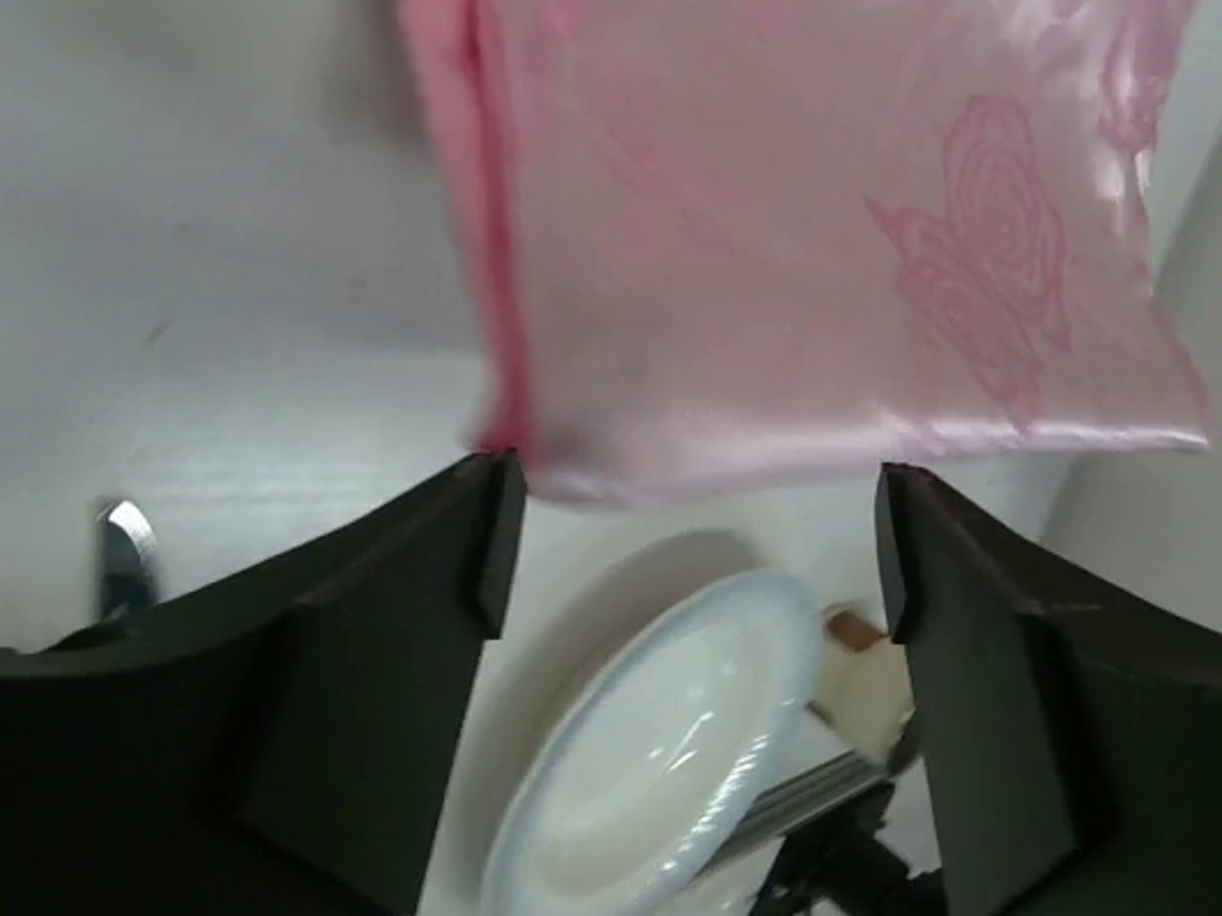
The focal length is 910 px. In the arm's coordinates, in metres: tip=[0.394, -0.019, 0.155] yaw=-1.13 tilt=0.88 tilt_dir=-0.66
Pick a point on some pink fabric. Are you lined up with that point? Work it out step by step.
Pink fabric: at (700, 24)
Where the gripper would land if it went straight down: (316, 259)
Gap right in the image: about 0.132 m
Gap up in the image: about 0.043 m
Image right, in the arm's axes = (cos(yaw), sin(yaw)) = (cos(-1.13), sin(-1.13)) = (0.427, -0.904)
Image up, in the arm's axes = (-sin(yaw), cos(yaw)) = (0.904, 0.427)
Move = gap right * image right + gap up * image up = 0.132 * (0.427, -0.904) + 0.043 * (0.904, 0.427) = (0.095, -0.101) m
Goal = tip + move = (0.394, -0.019) + (0.095, -0.101) = (0.489, -0.120) m
Length of the move = sqrt(0.095^2 + (-0.101)^2) = 0.139 m
Lined up (within 0.02 m)? 0.139 >= 0.02, so no
